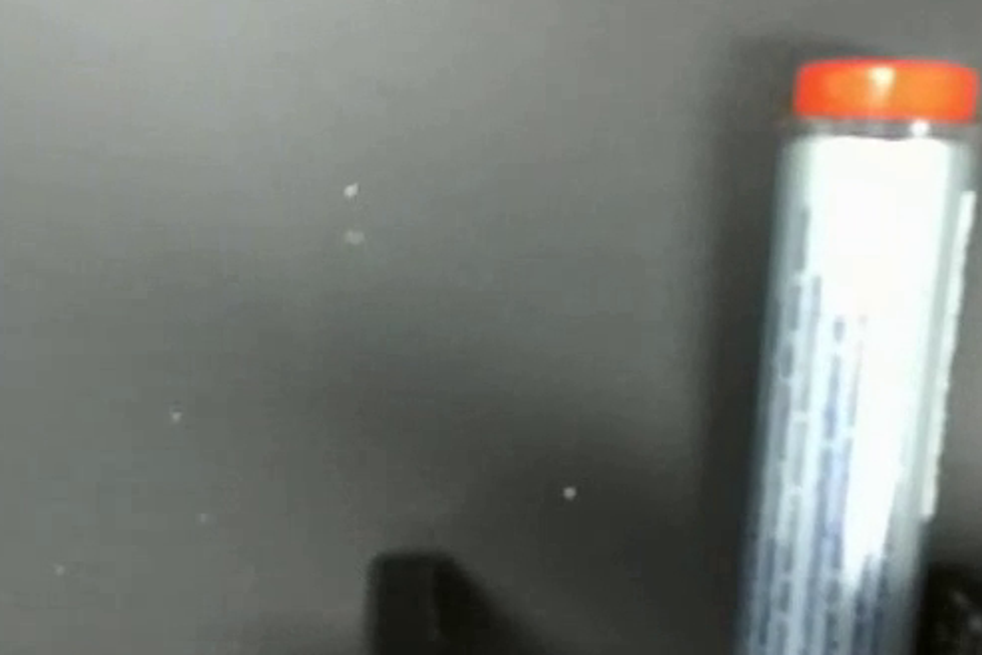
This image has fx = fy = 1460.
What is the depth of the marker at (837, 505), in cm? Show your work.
True size ≈ 1.8 cm
Endpoints: (752, 497), (933, 514)
Size in the image = √((933 − 752)² + (514 − 497)²) = 182 px
Distance = focal length × true size ÷ size in the image = 1460 × 1.8 ÷ 182 = 14.4 cm
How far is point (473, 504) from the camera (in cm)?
16.6
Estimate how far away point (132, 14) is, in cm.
15.9
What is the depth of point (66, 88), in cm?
16.1
